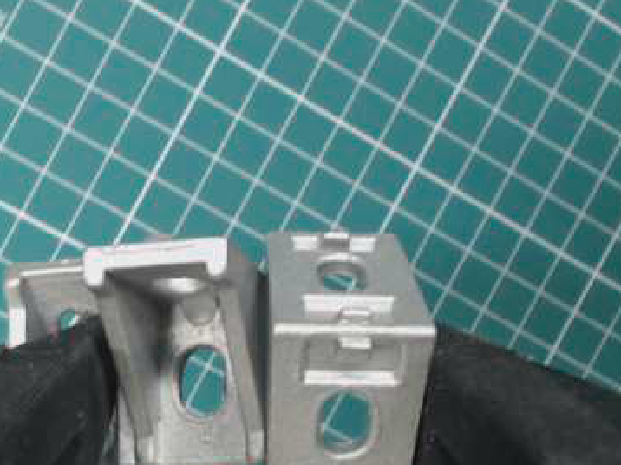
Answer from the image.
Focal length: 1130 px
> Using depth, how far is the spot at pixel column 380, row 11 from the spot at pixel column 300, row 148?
Estimated: 1.3 inches.
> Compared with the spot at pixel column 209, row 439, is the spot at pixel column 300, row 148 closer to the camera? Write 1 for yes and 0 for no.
0
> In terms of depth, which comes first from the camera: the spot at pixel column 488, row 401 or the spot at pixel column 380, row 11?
The spot at pixel column 488, row 401.
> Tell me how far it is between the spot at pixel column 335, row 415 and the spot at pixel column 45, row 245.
~2.8 inches
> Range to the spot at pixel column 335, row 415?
Looks like 9.5 inches.
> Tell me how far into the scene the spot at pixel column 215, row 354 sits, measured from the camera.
Estimated at 9.3 inches.
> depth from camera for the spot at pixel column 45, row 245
I'd estimate 8.8 inches.
